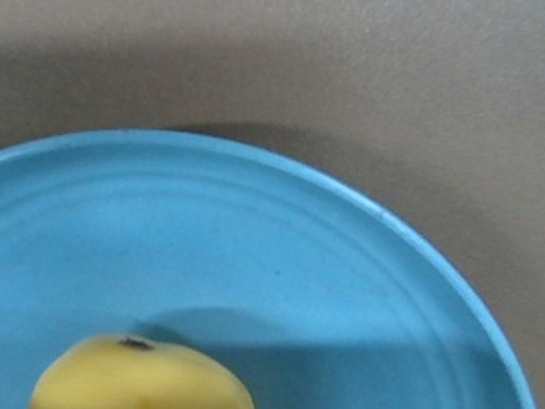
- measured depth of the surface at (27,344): 19 cm
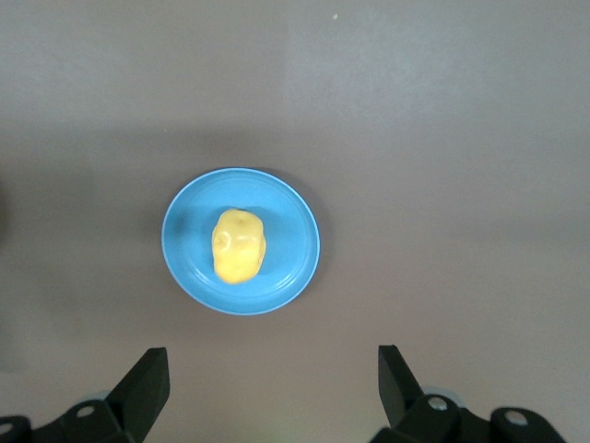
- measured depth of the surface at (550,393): 54 cm
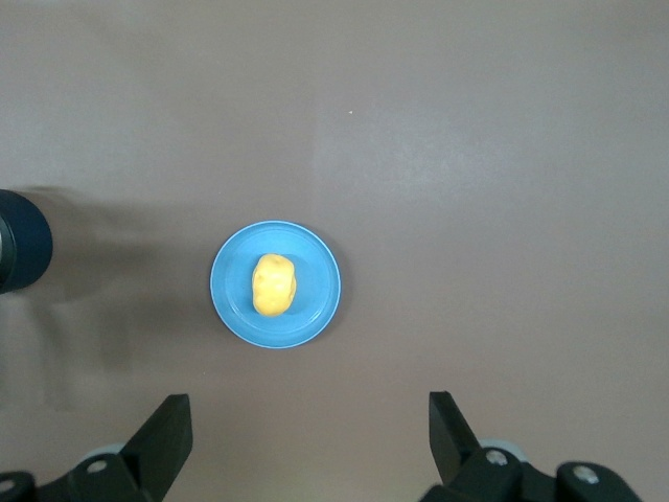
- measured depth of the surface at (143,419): 67 cm
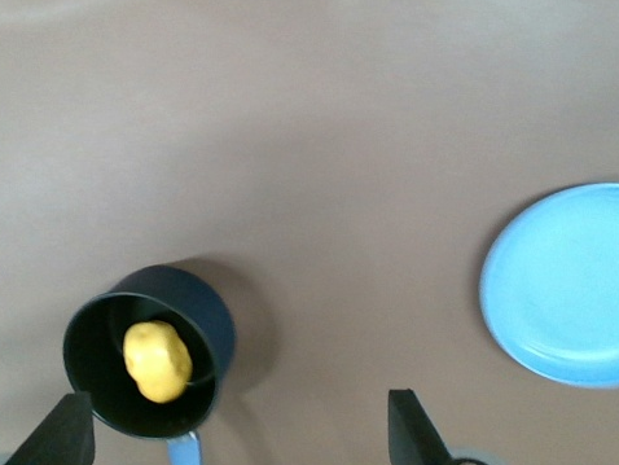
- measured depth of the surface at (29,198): 56 cm
